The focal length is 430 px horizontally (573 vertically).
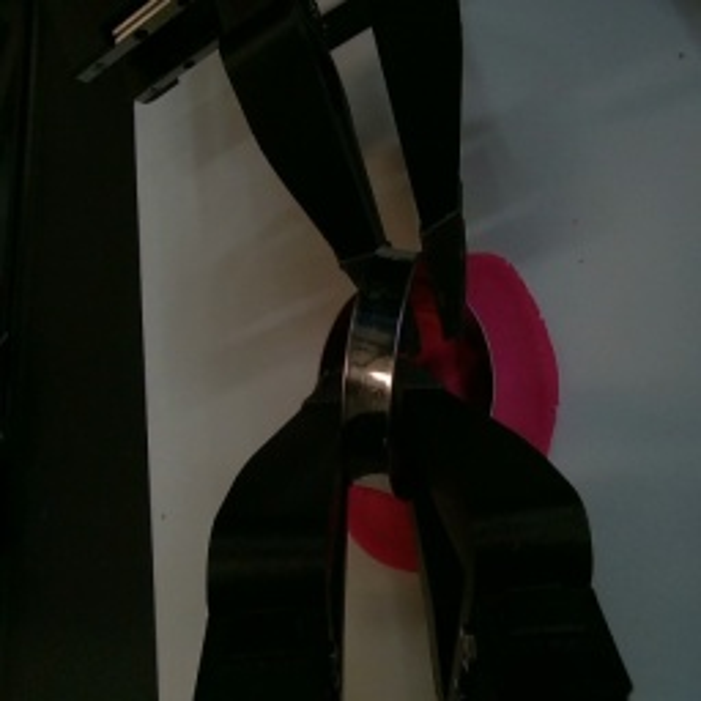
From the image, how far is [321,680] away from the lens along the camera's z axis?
0.210 feet

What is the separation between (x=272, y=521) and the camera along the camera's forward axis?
74 millimetres

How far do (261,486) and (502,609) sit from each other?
0.150 feet

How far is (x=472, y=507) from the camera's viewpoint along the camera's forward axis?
75 mm

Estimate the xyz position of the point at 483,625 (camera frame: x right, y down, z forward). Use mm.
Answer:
(22, 34, 70)

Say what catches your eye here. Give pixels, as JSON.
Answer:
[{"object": "cutter", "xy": [381, 351]}, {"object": "dough", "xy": [513, 357]}]

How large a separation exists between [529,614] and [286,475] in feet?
0.155

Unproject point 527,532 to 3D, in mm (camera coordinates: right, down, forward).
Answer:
(30, 23, 71)

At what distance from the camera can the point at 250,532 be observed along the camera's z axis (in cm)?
7.2

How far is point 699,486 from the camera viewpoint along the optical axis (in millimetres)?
132

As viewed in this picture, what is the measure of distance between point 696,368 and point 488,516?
0.110 metres

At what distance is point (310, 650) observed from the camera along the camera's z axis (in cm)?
6.7

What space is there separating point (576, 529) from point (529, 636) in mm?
15

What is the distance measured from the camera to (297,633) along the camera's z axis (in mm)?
68

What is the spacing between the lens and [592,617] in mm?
68
